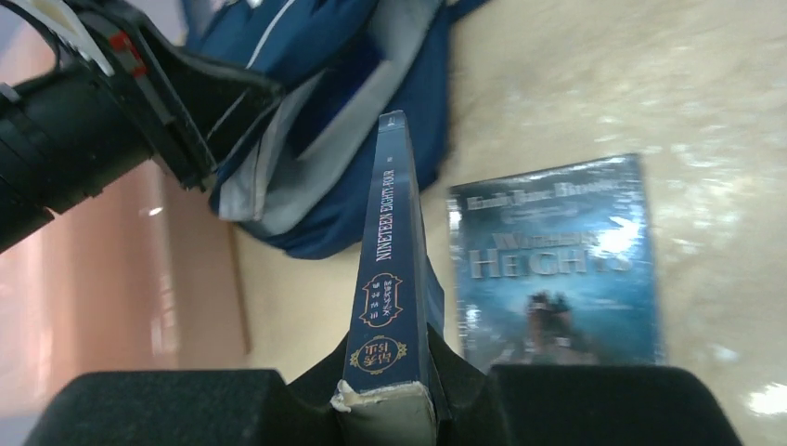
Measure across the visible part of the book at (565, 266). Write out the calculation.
True size ≈ 14.9 cm
Edges: (456, 278), (651, 257)
Size in the image = √((651 - 456)² + (278 - 257)²) = 196 px
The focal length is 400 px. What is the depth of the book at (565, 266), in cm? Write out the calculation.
Depth = focal length · true size / size in the image = 400 · 14.9 / 196 = 30.4 cm
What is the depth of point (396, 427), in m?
0.074
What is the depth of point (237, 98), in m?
0.254
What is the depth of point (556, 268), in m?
0.311
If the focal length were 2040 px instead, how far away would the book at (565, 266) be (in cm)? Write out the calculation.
Depth = focal length · true size / size in the image = 2040 · 14.9 / 196 = 155.1 cm
